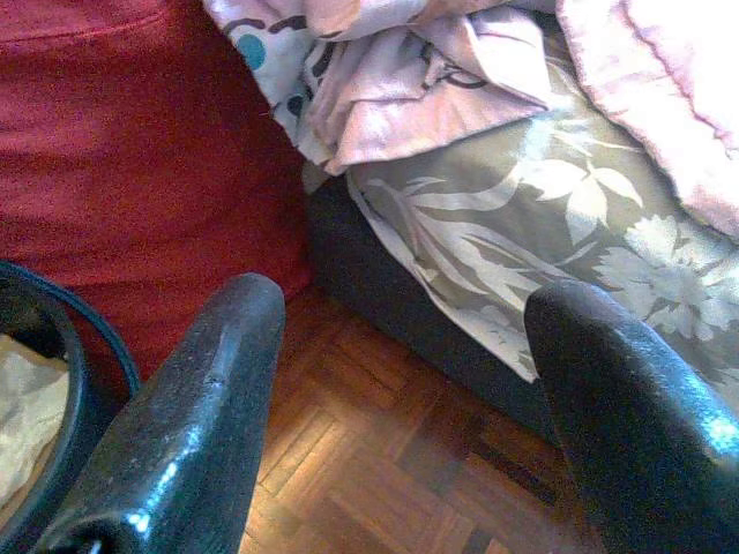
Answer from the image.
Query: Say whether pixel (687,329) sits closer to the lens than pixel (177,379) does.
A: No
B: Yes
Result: A: No
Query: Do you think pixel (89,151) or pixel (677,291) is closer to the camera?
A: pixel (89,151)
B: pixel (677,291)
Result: B: pixel (677,291)
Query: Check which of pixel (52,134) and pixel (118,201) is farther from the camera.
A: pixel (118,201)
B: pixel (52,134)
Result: A: pixel (118,201)
